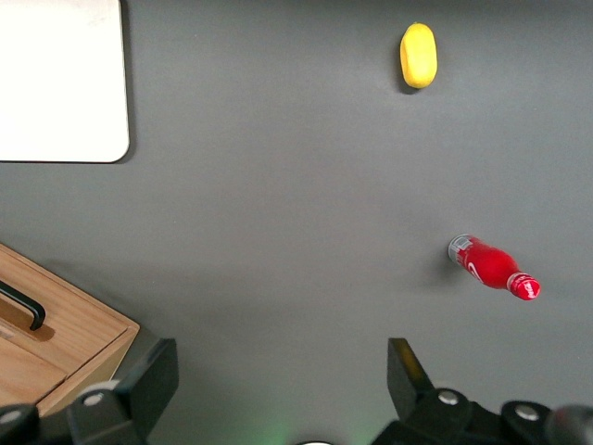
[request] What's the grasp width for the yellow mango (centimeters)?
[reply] 4.8 centimeters
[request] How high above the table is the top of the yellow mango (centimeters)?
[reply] 4.1 centimeters
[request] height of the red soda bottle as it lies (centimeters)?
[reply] 18.5 centimeters
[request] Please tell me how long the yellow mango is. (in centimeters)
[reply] 8.8 centimeters
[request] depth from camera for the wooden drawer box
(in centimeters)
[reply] 51.3 centimeters
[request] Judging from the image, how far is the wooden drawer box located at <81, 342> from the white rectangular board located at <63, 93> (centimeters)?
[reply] 38.1 centimeters
